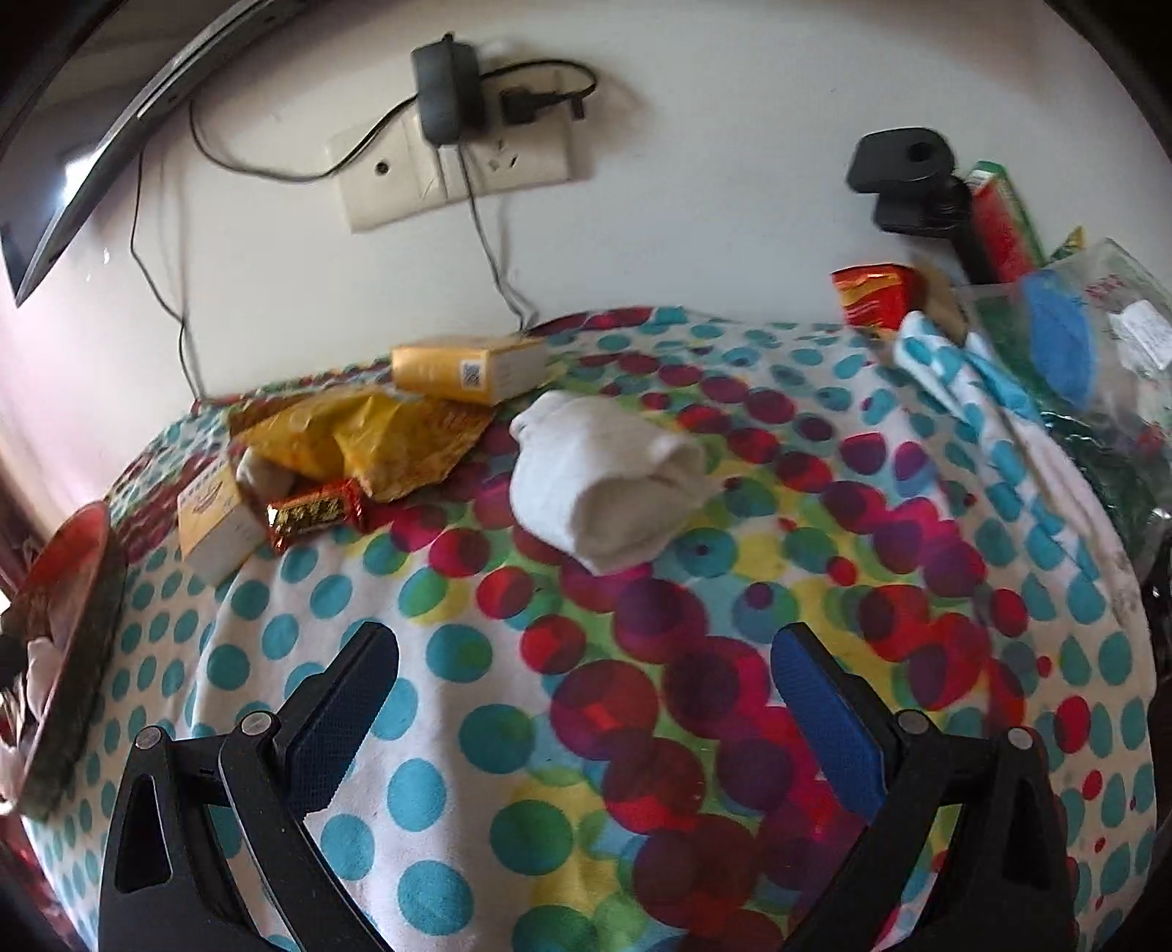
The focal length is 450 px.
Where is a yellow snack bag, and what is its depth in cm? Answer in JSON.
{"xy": [364, 434], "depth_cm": 19.3}
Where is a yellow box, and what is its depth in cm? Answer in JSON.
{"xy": [486, 371], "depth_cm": 22.8}
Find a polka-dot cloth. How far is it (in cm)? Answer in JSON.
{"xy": [584, 764], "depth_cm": 11.8}
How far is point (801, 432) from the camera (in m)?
0.21
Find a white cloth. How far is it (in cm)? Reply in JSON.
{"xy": [604, 484], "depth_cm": 13.7}
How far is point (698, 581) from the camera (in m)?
0.16
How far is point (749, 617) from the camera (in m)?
0.14
